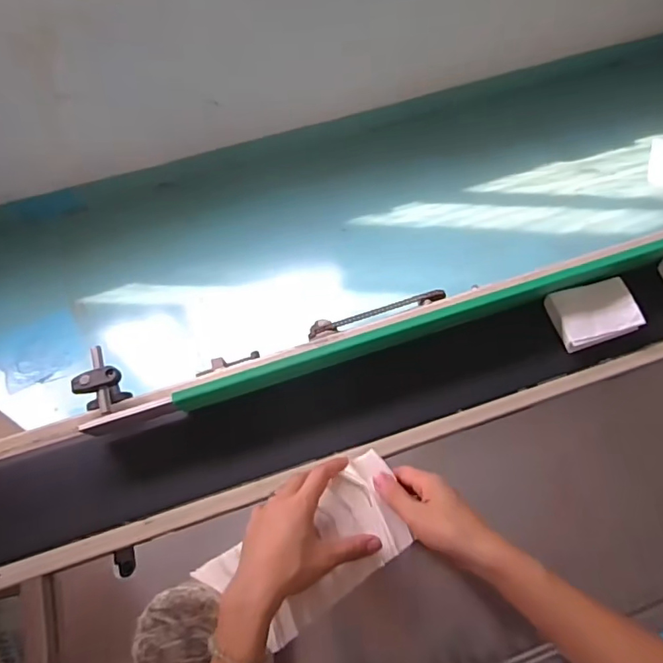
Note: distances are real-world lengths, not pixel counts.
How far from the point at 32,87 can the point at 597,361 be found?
1.807 metres

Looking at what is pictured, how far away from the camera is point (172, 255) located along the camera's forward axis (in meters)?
2.090

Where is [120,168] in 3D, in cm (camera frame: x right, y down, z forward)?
(-77.4, -61.5, 187.9)

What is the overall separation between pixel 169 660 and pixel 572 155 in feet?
6.972

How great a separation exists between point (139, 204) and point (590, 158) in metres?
1.807

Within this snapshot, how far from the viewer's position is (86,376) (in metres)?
0.624

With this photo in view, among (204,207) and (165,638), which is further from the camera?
(204,207)

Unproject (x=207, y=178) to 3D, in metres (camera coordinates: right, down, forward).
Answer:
(-0.475, -0.604, 1.956)

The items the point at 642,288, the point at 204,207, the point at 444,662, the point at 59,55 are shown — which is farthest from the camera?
the point at 204,207

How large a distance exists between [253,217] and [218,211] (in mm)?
141

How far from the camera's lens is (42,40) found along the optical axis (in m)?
1.532

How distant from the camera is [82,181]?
1.856 metres

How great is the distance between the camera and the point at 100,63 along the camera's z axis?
164.0cm

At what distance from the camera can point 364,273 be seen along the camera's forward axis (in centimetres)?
191.9

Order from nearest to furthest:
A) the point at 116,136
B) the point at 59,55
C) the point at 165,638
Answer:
the point at 165,638 < the point at 59,55 < the point at 116,136

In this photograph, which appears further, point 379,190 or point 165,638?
point 379,190

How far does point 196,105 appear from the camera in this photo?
1.801m

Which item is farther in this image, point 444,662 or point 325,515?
point 444,662

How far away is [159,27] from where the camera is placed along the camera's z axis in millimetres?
1633

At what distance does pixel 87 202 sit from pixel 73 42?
21.68 inches

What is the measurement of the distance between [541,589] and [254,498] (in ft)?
1.091

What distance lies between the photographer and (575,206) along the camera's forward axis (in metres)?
1.828

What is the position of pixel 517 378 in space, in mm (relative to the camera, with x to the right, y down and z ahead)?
(254, 59, 690)
